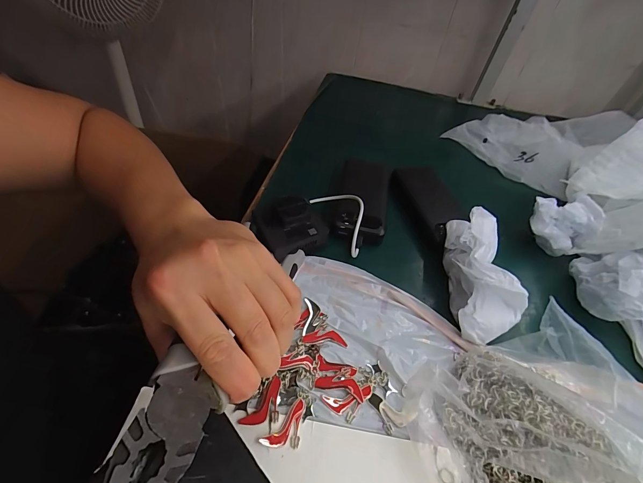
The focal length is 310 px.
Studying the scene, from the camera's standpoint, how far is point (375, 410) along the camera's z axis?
0.927 feet

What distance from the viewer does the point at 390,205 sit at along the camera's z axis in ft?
1.49

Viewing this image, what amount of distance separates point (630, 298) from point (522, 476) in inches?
8.45

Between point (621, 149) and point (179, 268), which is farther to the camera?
point (621, 149)

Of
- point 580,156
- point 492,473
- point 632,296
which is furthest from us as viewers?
point 580,156

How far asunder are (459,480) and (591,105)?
928 mm

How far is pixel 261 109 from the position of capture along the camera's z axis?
38.61 inches

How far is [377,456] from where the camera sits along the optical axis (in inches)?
10.22

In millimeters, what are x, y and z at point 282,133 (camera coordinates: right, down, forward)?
(-127, -351, 1008)

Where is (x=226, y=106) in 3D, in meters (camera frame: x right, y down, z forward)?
(-0.309, -0.439, 1.008)

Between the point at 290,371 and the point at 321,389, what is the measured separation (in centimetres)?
3.3

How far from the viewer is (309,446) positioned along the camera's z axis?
0.26 metres

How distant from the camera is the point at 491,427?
265mm

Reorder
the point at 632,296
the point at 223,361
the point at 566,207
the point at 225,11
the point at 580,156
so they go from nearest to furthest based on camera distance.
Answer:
the point at 223,361, the point at 632,296, the point at 566,207, the point at 580,156, the point at 225,11

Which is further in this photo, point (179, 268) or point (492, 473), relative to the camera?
point (492, 473)

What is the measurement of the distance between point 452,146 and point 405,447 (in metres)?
0.52

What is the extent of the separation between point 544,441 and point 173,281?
0.31m

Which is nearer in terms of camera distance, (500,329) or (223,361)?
(223,361)

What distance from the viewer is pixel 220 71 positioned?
95.0cm

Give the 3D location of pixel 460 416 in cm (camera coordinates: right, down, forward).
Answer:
(12.4, 15.6, 27.5)

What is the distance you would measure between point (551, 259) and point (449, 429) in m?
0.30

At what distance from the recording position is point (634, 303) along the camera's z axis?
31.6cm

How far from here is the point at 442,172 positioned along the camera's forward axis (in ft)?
1.95
